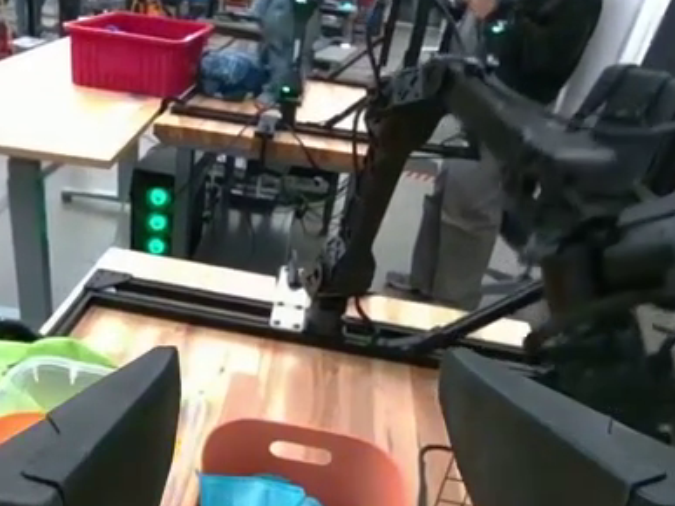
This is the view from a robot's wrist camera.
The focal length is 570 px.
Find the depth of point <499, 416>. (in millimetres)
86 mm
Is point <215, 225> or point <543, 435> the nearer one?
point <543, 435>
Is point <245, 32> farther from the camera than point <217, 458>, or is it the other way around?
point <245, 32>
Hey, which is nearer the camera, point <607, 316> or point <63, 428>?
point <63, 428>
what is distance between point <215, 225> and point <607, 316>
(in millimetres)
2566 mm
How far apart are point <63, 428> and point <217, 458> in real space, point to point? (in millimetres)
488 mm
